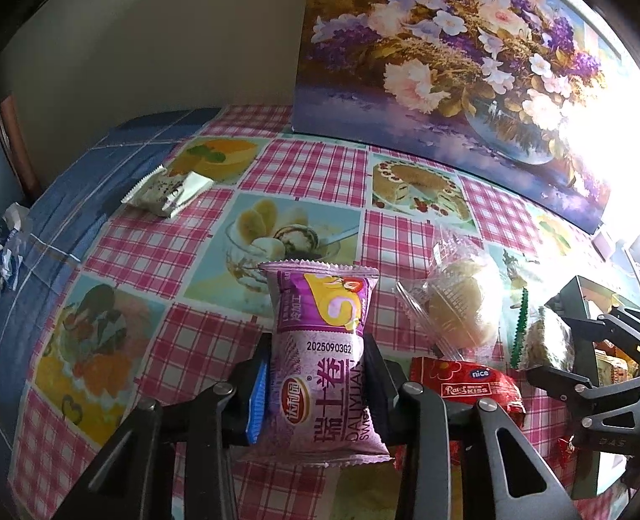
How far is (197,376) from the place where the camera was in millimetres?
128

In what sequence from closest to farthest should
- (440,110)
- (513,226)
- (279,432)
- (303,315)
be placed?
1. (279,432)
2. (303,315)
3. (513,226)
4. (440,110)

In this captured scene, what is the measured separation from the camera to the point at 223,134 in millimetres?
318

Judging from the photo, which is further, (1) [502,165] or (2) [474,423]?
(1) [502,165]

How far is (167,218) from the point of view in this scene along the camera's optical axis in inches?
7.97

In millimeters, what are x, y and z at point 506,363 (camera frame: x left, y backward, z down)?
(-140, -143, 74)

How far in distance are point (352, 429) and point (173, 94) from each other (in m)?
0.600

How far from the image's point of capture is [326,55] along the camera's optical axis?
25.3 cm

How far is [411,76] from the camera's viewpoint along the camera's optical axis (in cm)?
25.0

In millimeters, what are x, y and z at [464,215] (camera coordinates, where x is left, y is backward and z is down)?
(-153, -239, -48)

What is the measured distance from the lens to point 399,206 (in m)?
0.235

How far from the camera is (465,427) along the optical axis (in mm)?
61

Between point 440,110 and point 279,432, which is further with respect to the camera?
point 440,110

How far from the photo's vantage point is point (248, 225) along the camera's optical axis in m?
0.206

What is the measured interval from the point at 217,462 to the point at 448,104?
0.382 m

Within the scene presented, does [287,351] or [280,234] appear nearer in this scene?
[287,351]

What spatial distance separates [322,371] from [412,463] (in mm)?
51

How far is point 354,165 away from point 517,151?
0.820ft

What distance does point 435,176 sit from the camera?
11.16 inches

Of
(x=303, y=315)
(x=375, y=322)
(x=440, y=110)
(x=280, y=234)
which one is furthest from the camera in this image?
(x=440, y=110)

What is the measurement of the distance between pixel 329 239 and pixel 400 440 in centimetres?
15.8

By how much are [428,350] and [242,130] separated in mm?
352

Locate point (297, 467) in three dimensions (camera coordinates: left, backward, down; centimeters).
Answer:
(1.1, -10.2, 10.8)
